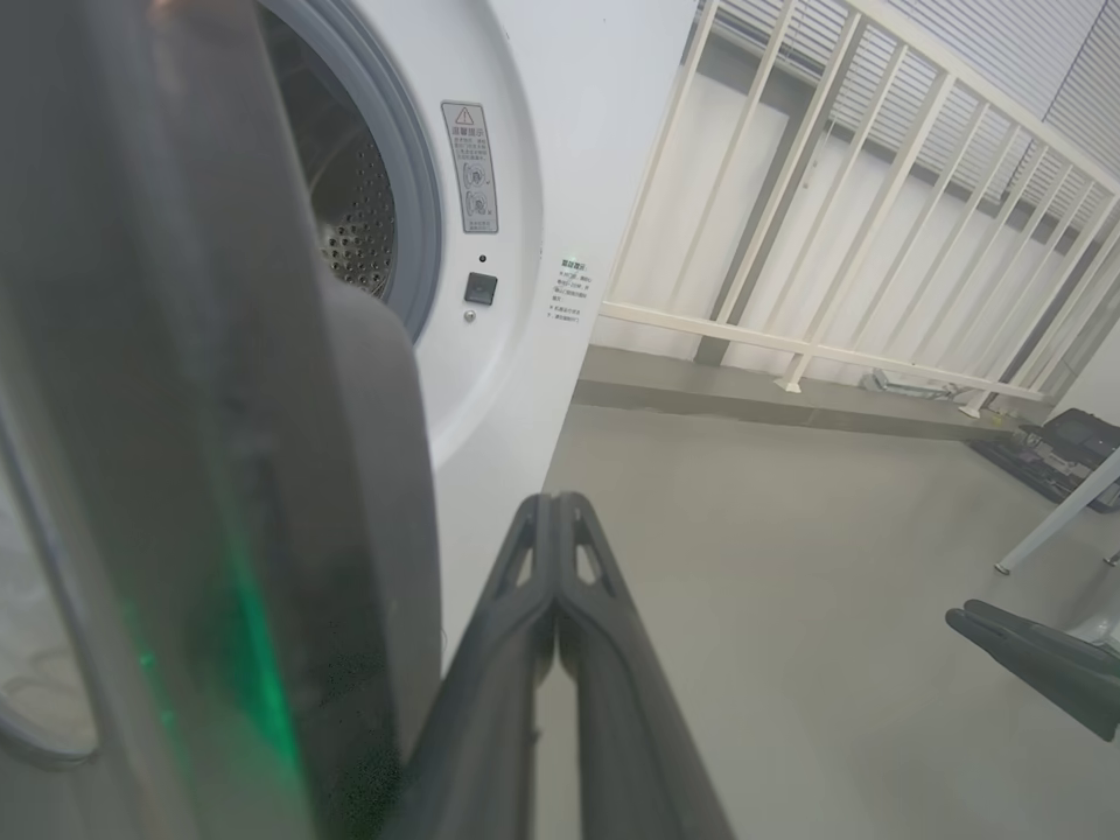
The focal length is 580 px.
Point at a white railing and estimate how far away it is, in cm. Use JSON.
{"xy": [925, 307], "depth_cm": 154.3}
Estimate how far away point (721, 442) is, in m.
1.371
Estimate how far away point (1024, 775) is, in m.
0.746
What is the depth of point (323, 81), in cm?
32.1
